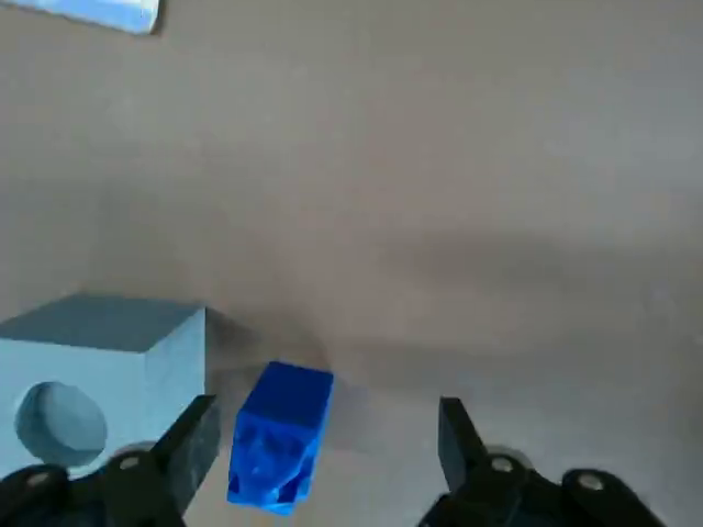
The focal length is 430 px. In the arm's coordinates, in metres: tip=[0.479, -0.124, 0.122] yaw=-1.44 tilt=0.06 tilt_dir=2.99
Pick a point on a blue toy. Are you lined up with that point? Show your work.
Blue toy: at (281, 419)
Where the gripper would land: (347, 310)
Gap right in the image ≈ -0.033 m
Gap up in the image ≈ -0.042 m
Image right, in the arm's axes = (cos(yaw), sin(yaw)) = (cos(-1.44), sin(-1.44)) = (0.130, -0.991)
Image up, in the arm's axes = (-sin(yaw), cos(yaw)) = (0.991, 0.130)
Move = gap right * image right + gap up * image up = -0.033 * (0.130, -0.991) + (-0.042) * (0.991, 0.130) = (-0.046, 0.027) m
New position = tip + move = (0.479, -0.124) + (-0.046, 0.027) = (0.433, -0.097) m
Length of the move = sqrt((-0.046)^2 + 0.027^2) = 0.053 m
Lined up (within 0.02 m)? 0.053 >= 0.02, so no
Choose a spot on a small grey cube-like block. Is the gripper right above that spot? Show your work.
Small grey cube-like block: at (101, 370)
Where the gripper would land: (347, 310)
Gap right in the image ≈ -0.120 m
Gap up in the image ≈ -0.010 m
Image right, in the arm's axes = (cos(yaw), sin(yaw)) = (cos(-1.44), sin(-1.44)) = (0.130, -0.991)
Image up, in the arm's axes = (-sin(yaw), cos(yaw)) = (0.991, 0.130)
Move = gap right * image right + gap up * image up = -0.120 * (0.130, -0.991) + (-0.010) * (0.991, 0.130) = (-0.026, 0.118) m
New position = tip + move = (0.479, -0.124) + (-0.026, 0.118) = (0.453, -0.006) m
Length of the move = sqrt((-0.026)^2 + 0.118^2) = 0.121 m
Lined up (within 0.02 m)? 0.121 >= 0.02, so no
